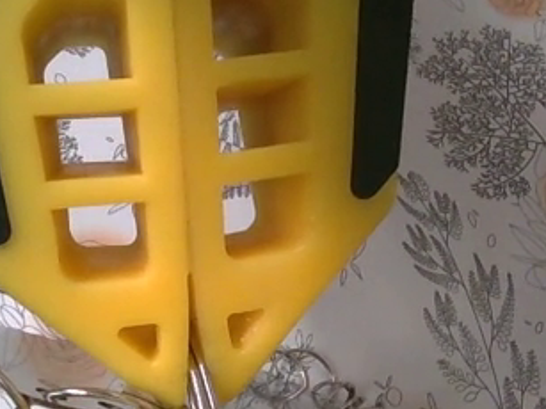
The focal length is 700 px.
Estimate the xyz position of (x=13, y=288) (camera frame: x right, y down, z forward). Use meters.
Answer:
(-0.030, 0.010, 0.078)

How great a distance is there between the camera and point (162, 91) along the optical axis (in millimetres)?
74

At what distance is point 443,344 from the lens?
0.246m

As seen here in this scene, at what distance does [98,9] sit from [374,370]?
18.9 centimetres

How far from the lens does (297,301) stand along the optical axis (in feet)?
0.298

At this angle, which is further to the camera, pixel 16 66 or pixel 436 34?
pixel 436 34

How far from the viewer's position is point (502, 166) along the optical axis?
0.281 meters

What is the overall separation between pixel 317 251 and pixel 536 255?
7.87 inches

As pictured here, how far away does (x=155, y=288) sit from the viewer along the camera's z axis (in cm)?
8.3

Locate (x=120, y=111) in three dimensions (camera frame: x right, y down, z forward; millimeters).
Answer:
(-17, -10, 74)

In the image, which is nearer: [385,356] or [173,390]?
[173,390]

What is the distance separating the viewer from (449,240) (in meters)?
0.264

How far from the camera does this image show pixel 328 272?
0.296 feet

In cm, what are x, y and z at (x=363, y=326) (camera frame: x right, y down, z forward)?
(3.1, 4.2, 24.5)

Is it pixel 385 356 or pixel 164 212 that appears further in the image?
pixel 385 356

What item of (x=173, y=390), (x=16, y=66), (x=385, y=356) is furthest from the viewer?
(x=385, y=356)

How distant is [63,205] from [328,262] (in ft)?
0.111

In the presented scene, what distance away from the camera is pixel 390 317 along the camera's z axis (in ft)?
0.813

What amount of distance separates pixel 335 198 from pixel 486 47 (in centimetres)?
24.7

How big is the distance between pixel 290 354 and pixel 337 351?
1.6 centimetres

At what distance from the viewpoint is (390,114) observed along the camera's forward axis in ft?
0.273

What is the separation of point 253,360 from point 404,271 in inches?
6.73

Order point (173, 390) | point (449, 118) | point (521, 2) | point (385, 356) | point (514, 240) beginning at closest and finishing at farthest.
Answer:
point (173, 390)
point (385, 356)
point (514, 240)
point (449, 118)
point (521, 2)
